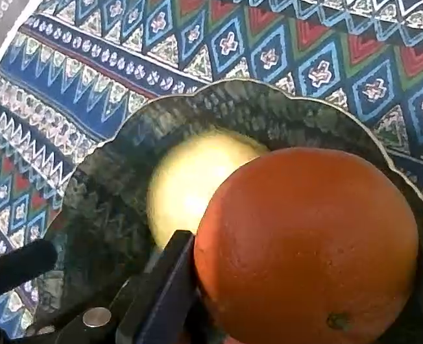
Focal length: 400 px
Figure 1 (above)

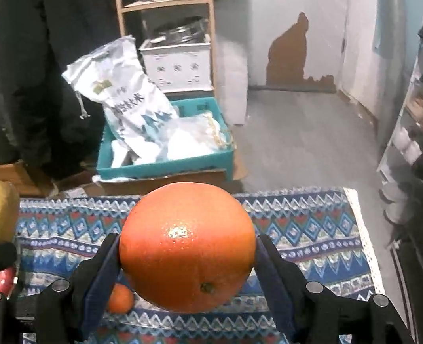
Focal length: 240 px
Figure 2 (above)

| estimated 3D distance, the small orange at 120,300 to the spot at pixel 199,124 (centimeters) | 44.3 |
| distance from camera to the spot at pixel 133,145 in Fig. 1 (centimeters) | 25.7 |
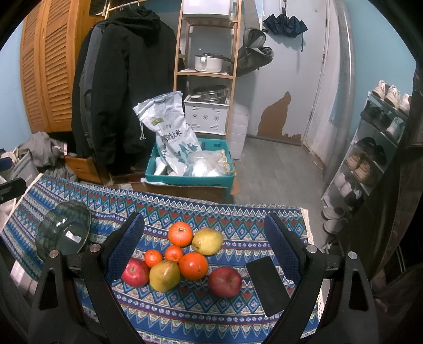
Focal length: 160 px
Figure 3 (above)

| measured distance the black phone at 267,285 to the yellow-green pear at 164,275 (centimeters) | 23.9 |
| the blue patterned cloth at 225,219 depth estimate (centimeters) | 44.3 |
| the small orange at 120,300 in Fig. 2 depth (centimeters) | 30.0 |
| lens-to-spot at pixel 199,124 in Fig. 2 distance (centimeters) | 60.6 |
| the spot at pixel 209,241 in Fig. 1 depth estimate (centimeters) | 10.3 |
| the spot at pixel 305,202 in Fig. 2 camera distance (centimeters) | 44.1 |
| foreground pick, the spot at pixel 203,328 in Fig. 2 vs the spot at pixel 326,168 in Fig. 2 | spot at pixel 203,328 in Fig. 2 |
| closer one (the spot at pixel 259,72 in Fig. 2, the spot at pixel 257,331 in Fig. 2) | spot at pixel 257,331 in Fig. 2 |
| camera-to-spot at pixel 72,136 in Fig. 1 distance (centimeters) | 34.0 |
